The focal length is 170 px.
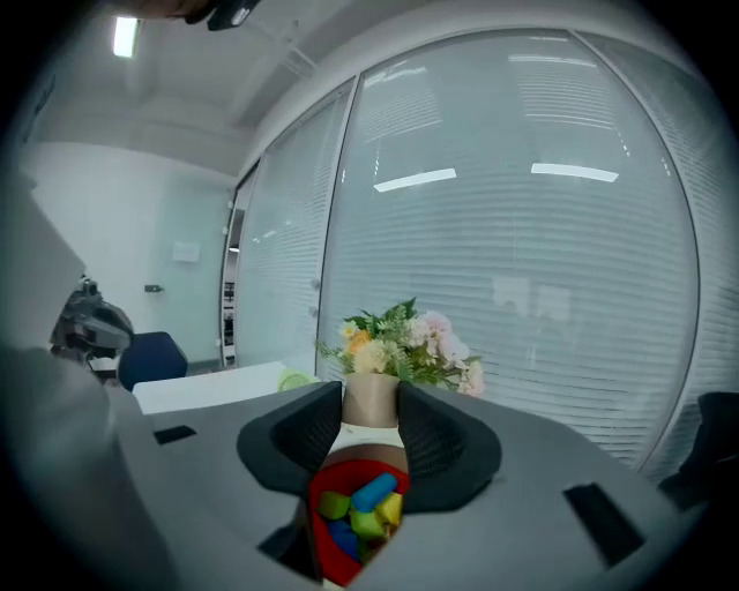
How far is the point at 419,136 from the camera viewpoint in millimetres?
384

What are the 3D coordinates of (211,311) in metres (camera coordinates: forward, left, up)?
(1.603, 1.847, -0.194)

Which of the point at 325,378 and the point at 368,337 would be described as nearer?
the point at 368,337

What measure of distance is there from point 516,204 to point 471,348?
1.000 ft

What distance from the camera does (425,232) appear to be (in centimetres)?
37.9

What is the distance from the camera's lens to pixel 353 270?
0.497 m

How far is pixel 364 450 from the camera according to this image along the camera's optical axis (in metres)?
0.182

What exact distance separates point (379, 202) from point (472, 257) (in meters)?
0.293

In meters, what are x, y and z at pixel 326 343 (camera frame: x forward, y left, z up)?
(0.554, 0.148, -0.162)

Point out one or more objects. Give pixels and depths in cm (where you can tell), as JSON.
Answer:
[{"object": "blocks", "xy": [363, 509]}, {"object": "tan cylinder block", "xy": [371, 413], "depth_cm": 9.6}]

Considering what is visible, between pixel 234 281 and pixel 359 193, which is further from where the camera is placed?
pixel 234 281

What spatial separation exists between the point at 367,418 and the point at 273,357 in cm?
85.9

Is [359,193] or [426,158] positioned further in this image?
[359,193]

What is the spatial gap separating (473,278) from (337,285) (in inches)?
14.75

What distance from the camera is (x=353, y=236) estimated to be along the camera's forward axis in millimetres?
504

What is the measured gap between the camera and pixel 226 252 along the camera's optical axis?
1.651m

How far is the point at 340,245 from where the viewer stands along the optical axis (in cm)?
53.4

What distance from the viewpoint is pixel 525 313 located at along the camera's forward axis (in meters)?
0.260
